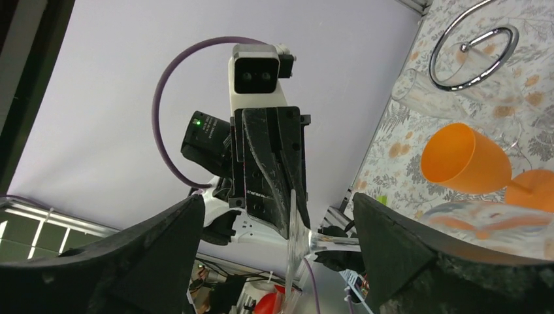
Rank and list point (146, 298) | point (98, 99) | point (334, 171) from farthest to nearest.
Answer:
point (334, 171) → point (98, 99) → point (146, 298)

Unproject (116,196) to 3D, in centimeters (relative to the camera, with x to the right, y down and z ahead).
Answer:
(-49.3, 11.0, 84.8)

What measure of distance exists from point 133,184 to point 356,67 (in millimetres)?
791

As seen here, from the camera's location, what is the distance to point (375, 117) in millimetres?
962

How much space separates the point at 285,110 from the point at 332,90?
2.290 ft

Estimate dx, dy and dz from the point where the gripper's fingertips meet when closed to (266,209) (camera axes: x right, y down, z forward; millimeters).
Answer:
(-10, 23, 93)

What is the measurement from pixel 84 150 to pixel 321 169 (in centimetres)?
72.4

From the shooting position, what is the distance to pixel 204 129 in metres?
0.33

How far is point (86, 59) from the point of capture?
2.545 ft

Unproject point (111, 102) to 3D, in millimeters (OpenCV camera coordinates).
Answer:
(-483, -166, 805)

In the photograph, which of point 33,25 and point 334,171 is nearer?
point 334,171

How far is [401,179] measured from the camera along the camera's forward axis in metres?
0.68

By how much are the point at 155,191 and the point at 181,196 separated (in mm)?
81

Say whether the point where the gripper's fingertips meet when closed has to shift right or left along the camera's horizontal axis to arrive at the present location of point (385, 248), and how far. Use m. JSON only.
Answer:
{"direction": "right", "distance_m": 0.036}

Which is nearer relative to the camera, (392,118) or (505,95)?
(505,95)

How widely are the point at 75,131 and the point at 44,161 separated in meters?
0.12

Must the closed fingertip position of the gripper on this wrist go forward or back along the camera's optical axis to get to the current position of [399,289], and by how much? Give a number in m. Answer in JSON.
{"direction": "back", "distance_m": 0.065}

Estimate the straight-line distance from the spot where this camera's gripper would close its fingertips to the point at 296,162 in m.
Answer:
0.10

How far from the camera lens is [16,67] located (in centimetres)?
198.5

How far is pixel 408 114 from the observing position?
74.7 cm

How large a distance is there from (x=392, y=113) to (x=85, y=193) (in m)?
0.94

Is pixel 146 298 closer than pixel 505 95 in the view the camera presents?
Yes

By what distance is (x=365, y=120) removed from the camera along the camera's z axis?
3.138ft

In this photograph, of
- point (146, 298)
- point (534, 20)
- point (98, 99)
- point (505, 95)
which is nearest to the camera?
point (146, 298)

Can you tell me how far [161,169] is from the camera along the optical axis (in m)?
0.86

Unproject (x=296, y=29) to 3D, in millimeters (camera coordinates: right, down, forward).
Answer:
(53, -403, 866)

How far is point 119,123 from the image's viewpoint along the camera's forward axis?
0.82 meters
